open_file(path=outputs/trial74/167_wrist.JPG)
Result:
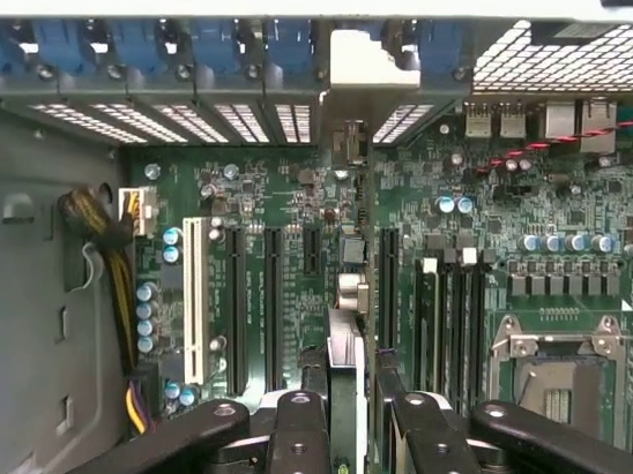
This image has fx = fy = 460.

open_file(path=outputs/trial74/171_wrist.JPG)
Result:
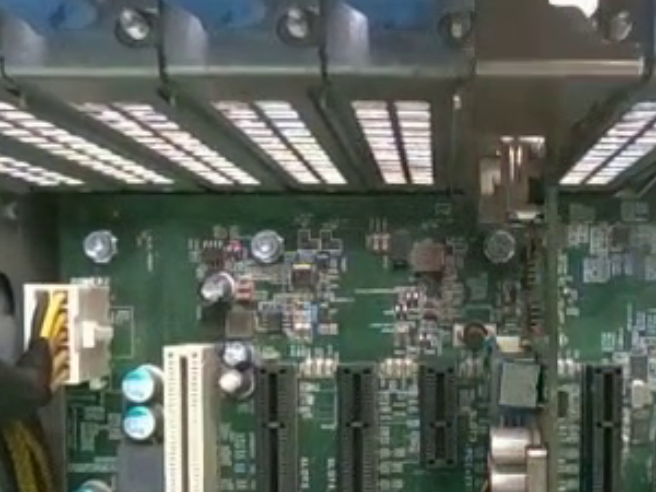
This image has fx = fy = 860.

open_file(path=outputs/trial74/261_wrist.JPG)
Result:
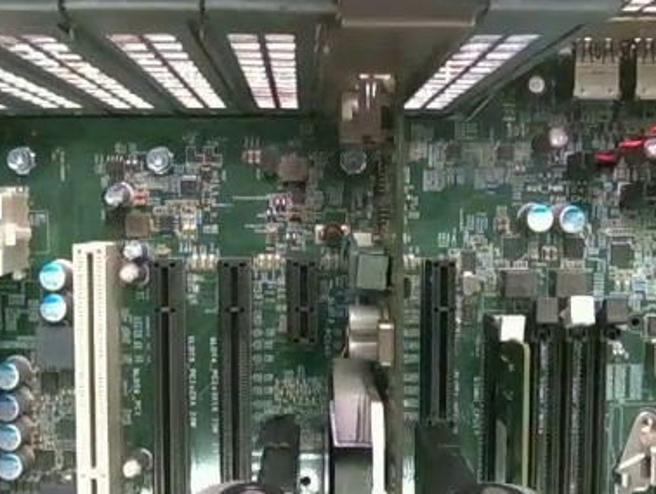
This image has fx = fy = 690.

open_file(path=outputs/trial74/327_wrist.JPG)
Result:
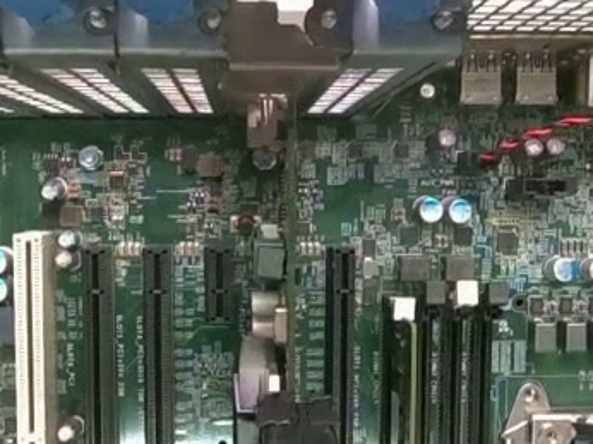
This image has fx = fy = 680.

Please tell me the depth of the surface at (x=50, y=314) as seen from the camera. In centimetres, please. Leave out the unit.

21.9

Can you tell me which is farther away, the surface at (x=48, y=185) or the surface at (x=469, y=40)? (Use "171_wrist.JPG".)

surface at (x=48, y=185)

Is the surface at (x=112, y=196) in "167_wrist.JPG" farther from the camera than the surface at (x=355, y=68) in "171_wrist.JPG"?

Yes.

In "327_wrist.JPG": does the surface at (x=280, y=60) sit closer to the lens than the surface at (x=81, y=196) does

Yes.

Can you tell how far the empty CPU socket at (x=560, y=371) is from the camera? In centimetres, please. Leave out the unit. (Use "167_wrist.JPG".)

24.7

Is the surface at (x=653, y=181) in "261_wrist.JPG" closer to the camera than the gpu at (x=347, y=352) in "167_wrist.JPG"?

No.

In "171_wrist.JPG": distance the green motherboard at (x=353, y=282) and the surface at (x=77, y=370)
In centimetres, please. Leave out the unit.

6.8

